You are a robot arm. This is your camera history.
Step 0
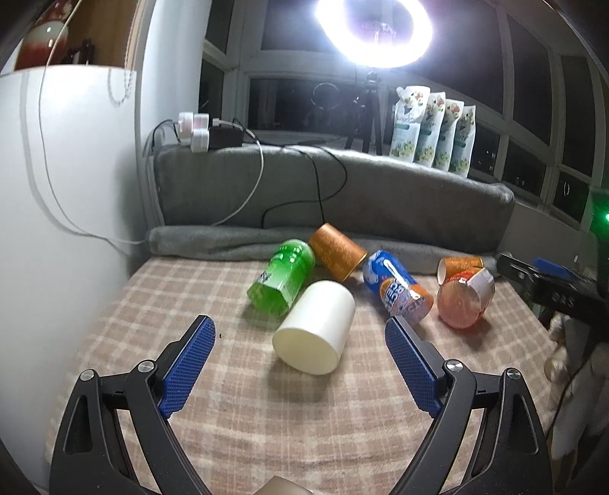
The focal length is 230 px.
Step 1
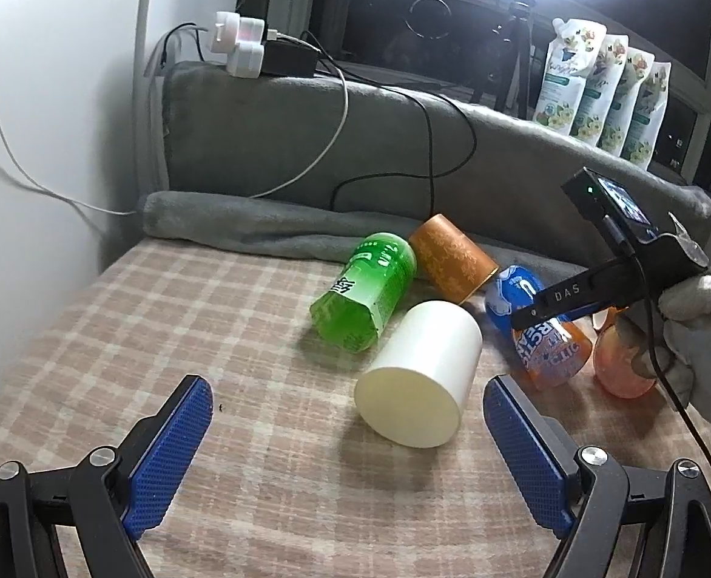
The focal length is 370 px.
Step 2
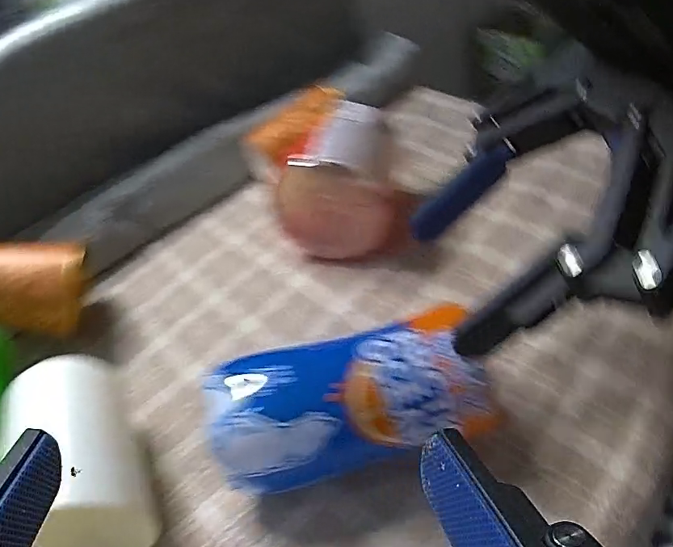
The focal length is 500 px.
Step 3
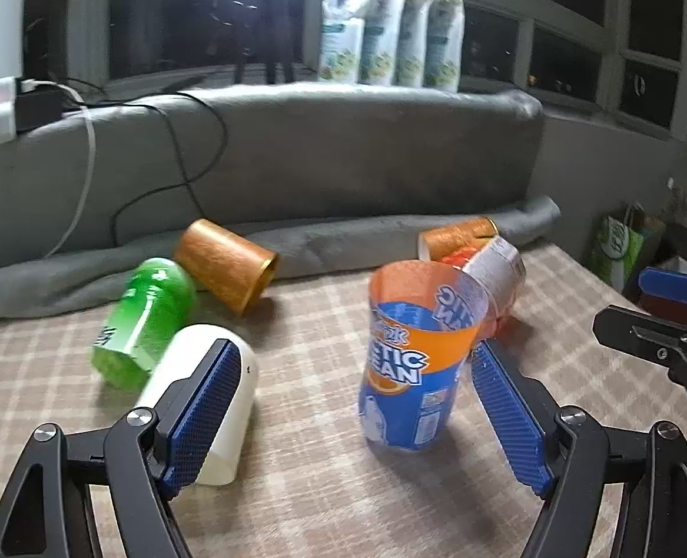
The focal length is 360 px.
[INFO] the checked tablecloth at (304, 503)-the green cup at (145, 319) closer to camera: The checked tablecloth.
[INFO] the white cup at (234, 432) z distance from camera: 19.8 cm.
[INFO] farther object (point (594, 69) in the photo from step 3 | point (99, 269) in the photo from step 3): Point (594, 69) in the photo from step 3.
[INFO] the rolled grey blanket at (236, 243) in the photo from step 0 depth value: 42.0 cm.
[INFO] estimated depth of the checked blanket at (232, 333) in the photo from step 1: 31.2 cm.
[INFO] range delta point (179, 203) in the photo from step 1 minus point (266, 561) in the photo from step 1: 23.0 cm.
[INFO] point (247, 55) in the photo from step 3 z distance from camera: 38.7 cm.
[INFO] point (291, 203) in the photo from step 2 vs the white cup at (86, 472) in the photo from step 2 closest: The white cup at (86, 472) in the photo from step 2.
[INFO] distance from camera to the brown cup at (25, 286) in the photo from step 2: 27.8 cm.
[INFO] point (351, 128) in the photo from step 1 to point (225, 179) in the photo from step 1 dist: 17.2 cm.
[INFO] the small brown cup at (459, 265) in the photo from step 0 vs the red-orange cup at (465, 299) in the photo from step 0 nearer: The red-orange cup.
